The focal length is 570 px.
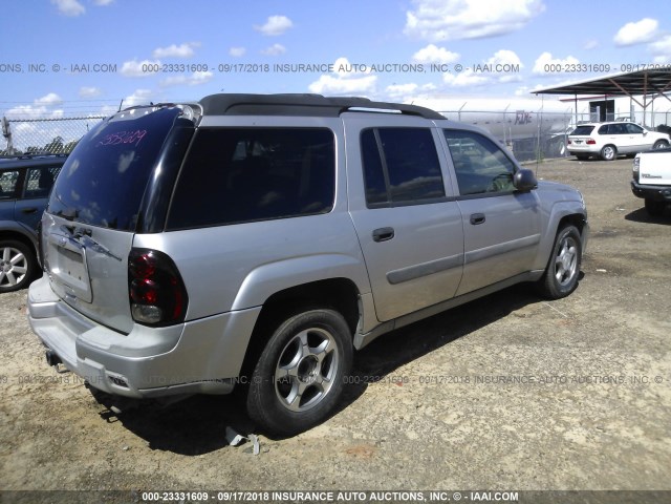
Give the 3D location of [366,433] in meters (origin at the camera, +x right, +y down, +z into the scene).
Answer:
(0.19, 1.09, 3.44)

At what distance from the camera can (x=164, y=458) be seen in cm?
323

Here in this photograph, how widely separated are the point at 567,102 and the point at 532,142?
777 inches

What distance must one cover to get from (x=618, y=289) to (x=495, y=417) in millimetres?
3302

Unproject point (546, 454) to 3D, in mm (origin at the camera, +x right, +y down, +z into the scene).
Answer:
(1171, 1119, 3168)

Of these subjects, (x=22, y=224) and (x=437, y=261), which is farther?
(x=22, y=224)

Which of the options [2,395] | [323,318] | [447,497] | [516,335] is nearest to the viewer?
[447,497]

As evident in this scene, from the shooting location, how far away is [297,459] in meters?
3.19

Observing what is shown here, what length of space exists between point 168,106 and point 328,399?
6.54 feet

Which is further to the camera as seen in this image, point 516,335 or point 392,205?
point 516,335

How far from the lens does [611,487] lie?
288cm

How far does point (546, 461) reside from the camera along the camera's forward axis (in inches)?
122

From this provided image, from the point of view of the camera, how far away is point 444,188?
4277 mm

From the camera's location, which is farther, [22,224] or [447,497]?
[22,224]

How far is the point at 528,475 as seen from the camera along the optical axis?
118 inches

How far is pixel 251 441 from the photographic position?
3375 mm

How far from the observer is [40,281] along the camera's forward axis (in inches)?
156

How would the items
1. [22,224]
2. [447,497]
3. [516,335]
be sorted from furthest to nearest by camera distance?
[22,224], [516,335], [447,497]

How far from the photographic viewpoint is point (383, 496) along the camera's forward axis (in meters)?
2.87

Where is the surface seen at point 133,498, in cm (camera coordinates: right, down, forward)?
(-102, 124, 288)

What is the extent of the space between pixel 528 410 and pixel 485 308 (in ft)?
6.66

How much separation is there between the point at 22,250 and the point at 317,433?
5.12 m

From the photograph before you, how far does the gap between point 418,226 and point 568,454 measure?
168cm
